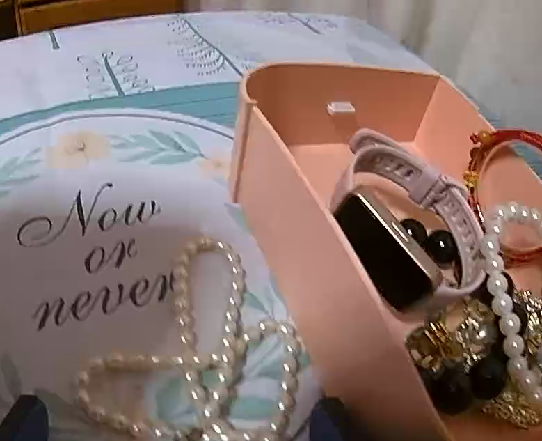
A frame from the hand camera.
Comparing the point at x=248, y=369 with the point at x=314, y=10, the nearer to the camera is the point at x=248, y=369.
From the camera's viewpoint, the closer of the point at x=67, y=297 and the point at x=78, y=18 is the point at x=67, y=297.
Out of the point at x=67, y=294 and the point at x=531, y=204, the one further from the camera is the point at x=531, y=204.
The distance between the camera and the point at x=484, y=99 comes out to 34.4 centimetres.
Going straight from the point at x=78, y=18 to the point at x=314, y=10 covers 49.3 centimetres.
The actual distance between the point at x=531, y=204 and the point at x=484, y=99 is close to 20.7 centimetres.
